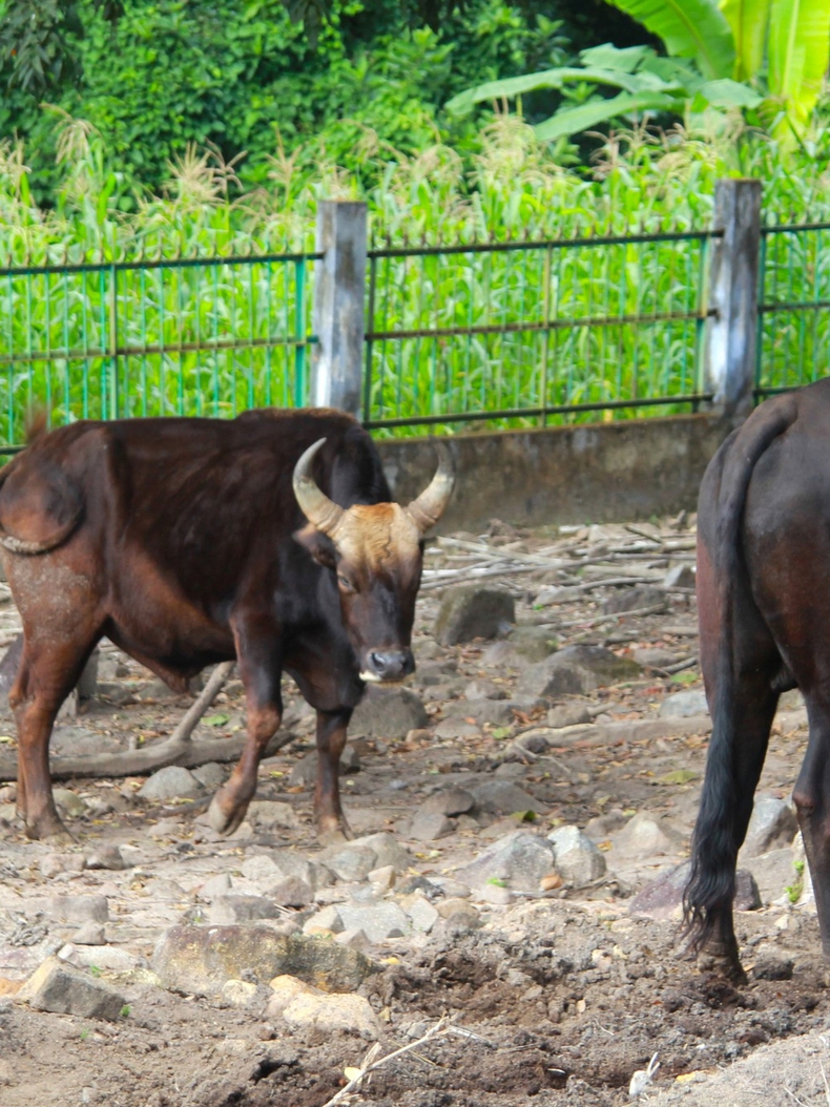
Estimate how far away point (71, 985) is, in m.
9.906
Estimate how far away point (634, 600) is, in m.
21.281
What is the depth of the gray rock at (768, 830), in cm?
1385.9
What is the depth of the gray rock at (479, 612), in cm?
2023.4
